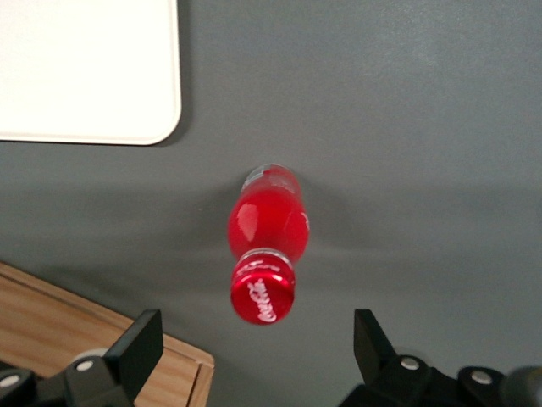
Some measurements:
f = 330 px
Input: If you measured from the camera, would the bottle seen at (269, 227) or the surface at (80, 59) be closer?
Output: Looks like the bottle seen at (269, 227).
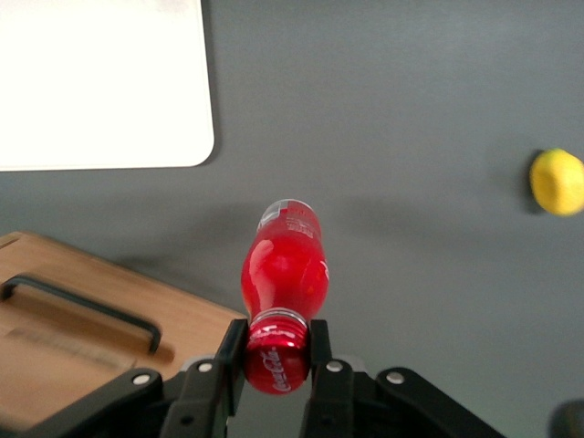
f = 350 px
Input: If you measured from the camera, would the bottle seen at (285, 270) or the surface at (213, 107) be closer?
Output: Looks like the bottle seen at (285, 270).
